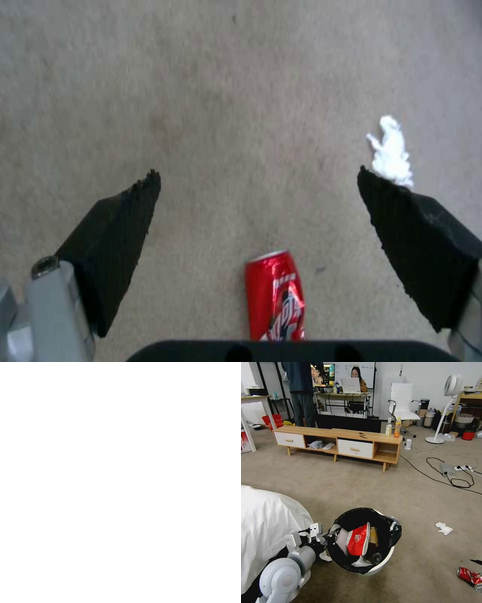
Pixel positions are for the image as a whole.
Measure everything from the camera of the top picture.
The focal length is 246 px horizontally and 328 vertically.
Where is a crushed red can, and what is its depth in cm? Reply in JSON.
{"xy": [275, 297], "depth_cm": 25.0}
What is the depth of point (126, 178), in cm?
25.3
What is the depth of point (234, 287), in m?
0.285
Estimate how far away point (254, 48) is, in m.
0.375
